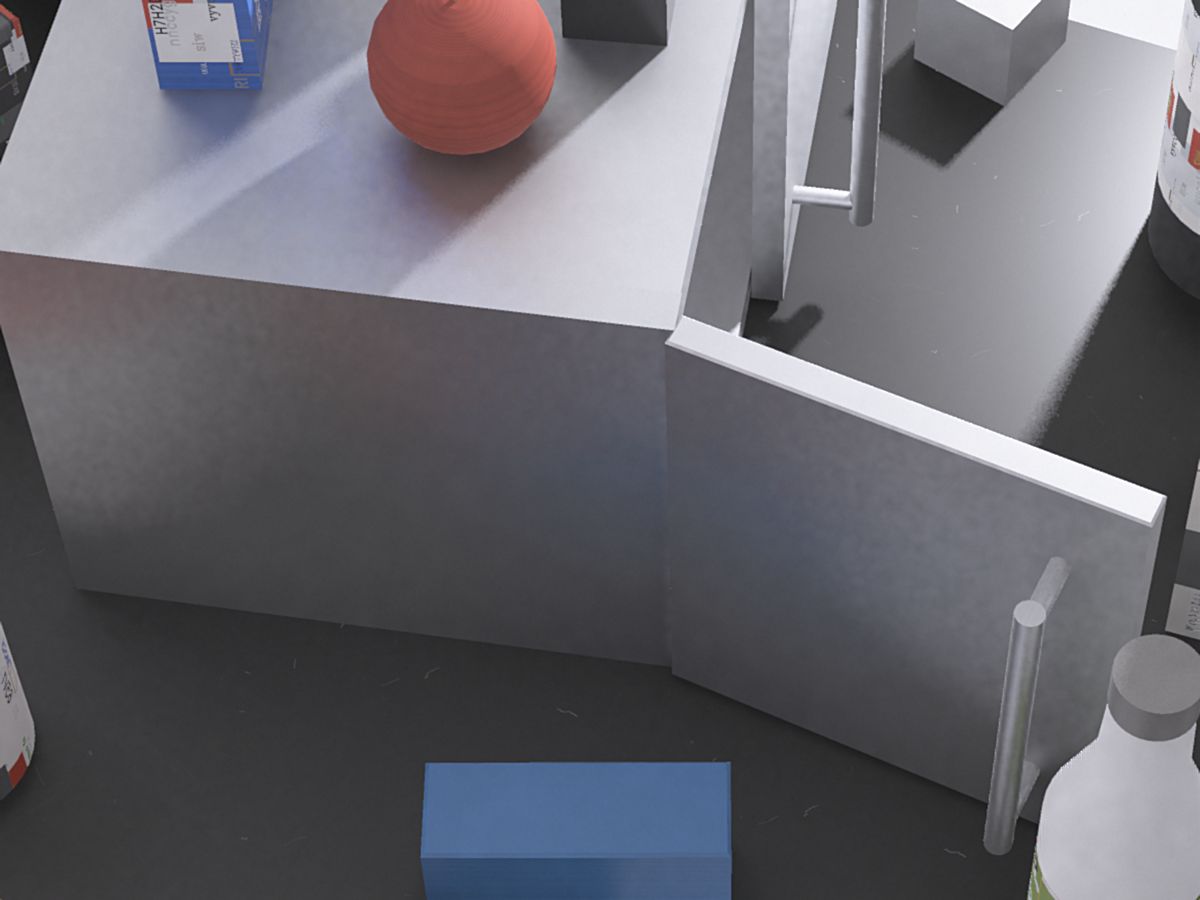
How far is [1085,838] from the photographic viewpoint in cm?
108.7

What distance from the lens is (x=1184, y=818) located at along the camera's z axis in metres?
1.08

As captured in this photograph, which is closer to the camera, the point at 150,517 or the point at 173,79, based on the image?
the point at 173,79

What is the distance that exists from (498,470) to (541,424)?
37mm

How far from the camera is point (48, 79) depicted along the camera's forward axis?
1.22 meters

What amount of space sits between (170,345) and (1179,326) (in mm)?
464

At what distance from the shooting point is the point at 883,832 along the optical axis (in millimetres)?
1266

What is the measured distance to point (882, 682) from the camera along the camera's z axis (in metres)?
1.24

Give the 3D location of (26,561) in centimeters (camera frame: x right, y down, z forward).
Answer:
(-24.0, 4.7, 135.5)

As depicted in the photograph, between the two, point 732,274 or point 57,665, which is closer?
point 57,665

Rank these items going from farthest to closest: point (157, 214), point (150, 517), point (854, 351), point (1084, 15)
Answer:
point (1084, 15)
point (854, 351)
point (150, 517)
point (157, 214)

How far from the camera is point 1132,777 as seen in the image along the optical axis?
41.67 inches

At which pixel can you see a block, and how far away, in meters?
[577, 831], 1.201 meters

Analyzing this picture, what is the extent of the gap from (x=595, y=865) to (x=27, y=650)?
27.6 centimetres

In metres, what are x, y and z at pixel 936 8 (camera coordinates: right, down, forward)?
(0.153, -0.201, 1.473)

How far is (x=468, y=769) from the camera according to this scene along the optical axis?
1.22m

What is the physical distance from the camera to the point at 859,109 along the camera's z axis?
1.35 meters

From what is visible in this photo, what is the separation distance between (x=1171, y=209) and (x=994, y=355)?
99 mm
